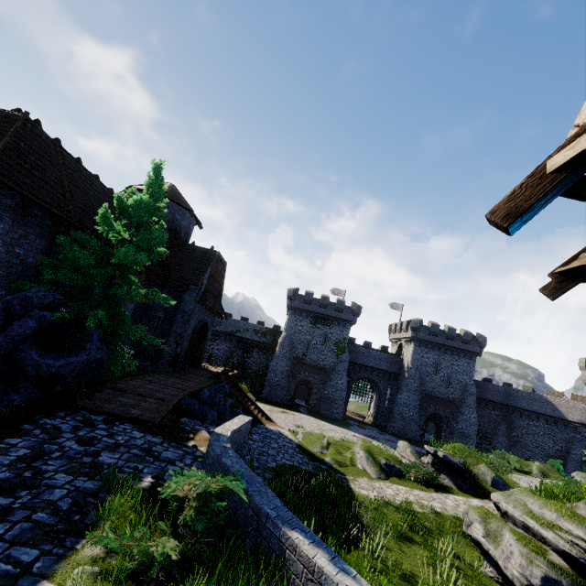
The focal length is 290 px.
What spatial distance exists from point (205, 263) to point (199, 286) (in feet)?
7.35

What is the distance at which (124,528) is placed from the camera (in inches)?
167

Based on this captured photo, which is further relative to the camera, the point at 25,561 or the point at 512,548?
the point at 512,548

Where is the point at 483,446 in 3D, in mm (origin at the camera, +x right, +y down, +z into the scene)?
(28832, 23162, 44250)

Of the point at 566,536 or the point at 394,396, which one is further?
the point at 394,396

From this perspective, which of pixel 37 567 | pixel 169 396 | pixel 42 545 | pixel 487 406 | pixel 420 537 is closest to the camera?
pixel 37 567

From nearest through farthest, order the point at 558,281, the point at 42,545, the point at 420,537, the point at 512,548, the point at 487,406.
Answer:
the point at 42,545 < the point at 558,281 < the point at 512,548 < the point at 420,537 < the point at 487,406

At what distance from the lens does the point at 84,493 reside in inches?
202

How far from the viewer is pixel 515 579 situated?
798 centimetres

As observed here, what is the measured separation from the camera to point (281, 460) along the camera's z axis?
14438 mm

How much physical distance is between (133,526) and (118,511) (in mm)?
339

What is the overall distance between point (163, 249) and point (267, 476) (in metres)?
10.6

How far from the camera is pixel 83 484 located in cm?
535

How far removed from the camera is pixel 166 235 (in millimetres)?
11445

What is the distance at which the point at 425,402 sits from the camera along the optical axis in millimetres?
42719

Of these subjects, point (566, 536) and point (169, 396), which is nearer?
point (566, 536)

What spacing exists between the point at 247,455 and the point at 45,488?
564cm

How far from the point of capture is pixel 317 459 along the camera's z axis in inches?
626

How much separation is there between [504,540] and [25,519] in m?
12.0

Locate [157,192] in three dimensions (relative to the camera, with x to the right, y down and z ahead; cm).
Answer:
(-552, -407, 1190)

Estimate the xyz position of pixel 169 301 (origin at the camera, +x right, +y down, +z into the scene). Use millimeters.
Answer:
(-4962, 350, 11805)

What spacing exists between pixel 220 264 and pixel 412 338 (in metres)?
33.9

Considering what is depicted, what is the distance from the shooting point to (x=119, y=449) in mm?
7031
